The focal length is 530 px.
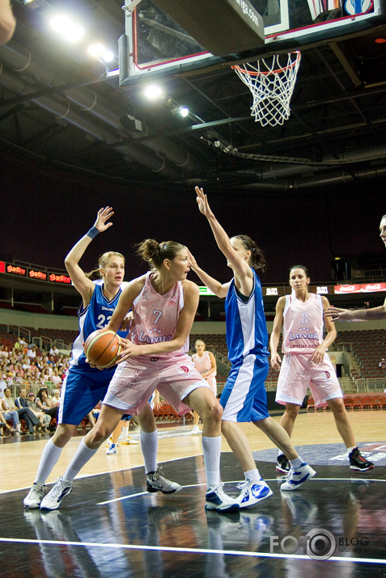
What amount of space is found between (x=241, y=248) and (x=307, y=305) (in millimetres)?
1587

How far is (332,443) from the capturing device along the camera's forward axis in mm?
8375

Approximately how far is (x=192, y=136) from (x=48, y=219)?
25.5 ft

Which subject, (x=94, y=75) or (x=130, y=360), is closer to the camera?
(x=130, y=360)

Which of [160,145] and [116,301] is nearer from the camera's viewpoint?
[116,301]

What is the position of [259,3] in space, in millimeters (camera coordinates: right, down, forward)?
(642, -2765, 5172)

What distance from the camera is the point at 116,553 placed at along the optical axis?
2928 mm

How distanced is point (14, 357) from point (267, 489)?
14785 mm

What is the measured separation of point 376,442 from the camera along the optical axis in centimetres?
829

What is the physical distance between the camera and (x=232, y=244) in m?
4.66

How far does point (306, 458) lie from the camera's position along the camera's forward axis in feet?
21.3

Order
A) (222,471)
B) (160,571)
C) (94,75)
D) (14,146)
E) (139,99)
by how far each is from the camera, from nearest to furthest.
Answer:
(160,571), (222,471), (94,75), (139,99), (14,146)

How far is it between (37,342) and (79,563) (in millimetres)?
21926

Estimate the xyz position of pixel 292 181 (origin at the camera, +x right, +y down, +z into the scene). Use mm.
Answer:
(5245, -5671, 28156)

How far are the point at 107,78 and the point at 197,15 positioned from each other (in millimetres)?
12409

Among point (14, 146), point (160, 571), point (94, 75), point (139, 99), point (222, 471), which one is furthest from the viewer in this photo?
point (14, 146)

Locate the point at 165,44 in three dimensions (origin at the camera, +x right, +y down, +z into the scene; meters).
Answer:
(-0.32, -2.82, 6.15)

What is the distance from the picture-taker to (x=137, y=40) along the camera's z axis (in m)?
6.43

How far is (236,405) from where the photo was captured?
13.6 ft

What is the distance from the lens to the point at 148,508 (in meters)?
4.12

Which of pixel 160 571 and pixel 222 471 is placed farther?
pixel 222 471

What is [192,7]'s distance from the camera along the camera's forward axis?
351 centimetres

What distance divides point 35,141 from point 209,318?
14.2 m
